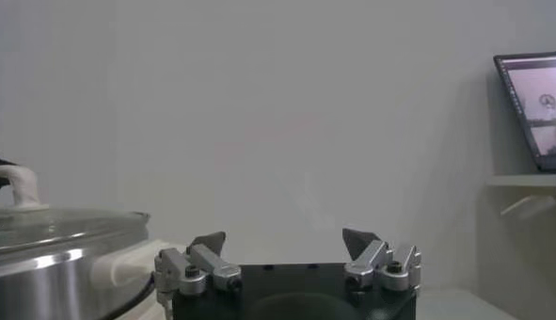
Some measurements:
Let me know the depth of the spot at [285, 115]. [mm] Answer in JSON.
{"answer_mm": 601}

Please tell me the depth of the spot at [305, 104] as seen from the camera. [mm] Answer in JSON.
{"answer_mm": 602}

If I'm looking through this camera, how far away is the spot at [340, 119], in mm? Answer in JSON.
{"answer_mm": 601}

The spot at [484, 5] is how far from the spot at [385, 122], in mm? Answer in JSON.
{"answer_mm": 309}

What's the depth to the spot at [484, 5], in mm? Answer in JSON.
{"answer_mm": 618}

